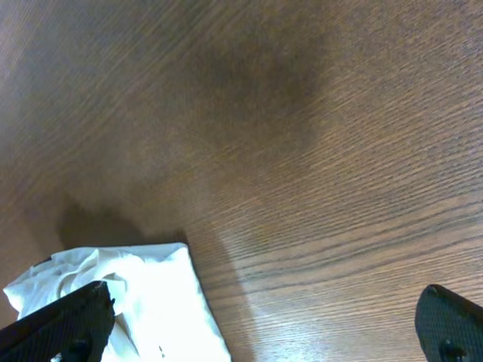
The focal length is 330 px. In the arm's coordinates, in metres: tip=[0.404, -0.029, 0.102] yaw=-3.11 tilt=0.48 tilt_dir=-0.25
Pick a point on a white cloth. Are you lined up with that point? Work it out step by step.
White cloth: at (165, 328)
Spot straight below the gripper: (350, 189)
Error right in the image ~ -0.140 m
Error up in the image ~ -0.141 m
Image right, in the arm's axes = (cos(yaw), sin(yaw)) = (cos(-3.11), sin(-3.11)) = (-1.000, -0.032)
Image up, in the arm's axes = (-sin(yaw), cos(yaw)) = (0.032, -1.000)
Move = error right * image right + error up * image up = -0.140 * (-1.000, -0.032) + (-0.141) * (0.032, -1.000) = (0.135, 0.145) m
Target = tip + move = (0.404, -0.029) + (0.135, 0.145) = (0.539, 0.116) m
Distance to move = sqrt(0.135**2 + 0.145**2) = 0.198 m
Lined up (within 0.02 m)? 0.198 >= 0.02, so no
